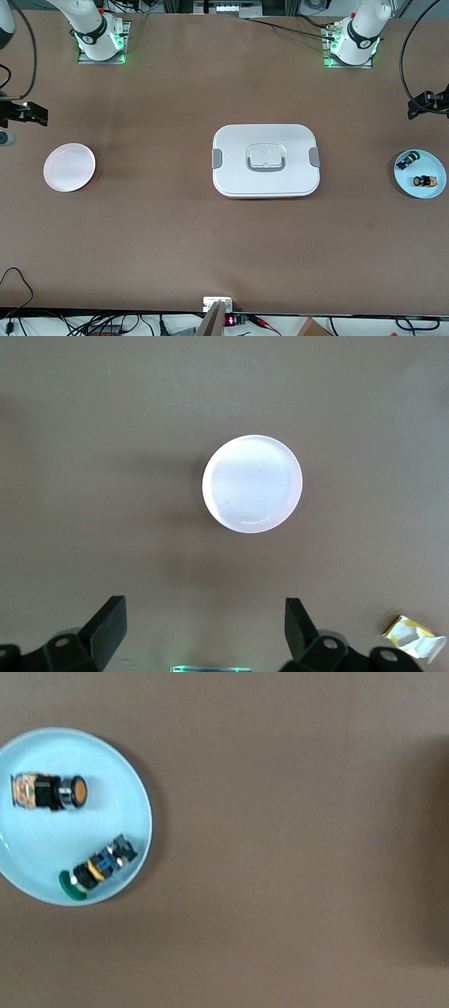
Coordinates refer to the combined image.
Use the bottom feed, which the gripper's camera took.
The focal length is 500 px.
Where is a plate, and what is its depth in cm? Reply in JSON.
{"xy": [15, 840], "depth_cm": 53.7}
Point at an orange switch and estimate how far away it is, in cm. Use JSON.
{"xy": [51, 790], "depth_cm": 49.6}
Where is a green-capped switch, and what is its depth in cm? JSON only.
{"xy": [99, 871], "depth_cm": 51.0}
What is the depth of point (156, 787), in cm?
52.8
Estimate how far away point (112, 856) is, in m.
0.510
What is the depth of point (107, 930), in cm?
56.3
